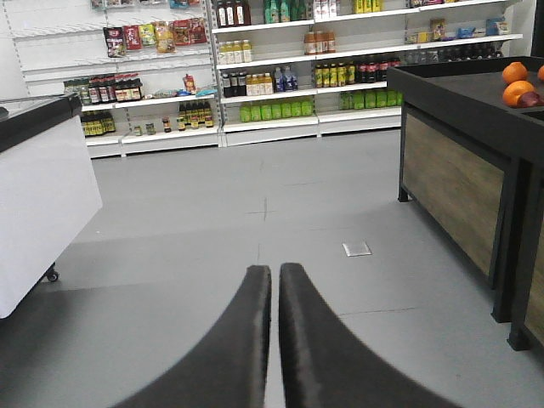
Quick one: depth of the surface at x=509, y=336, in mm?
1352 mm
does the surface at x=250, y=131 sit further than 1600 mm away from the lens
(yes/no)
yes
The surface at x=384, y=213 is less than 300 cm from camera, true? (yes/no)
yes
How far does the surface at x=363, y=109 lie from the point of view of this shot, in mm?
4141 mm
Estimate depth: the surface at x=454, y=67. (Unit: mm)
2241 mm
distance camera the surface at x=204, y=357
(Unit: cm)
7.3 cm
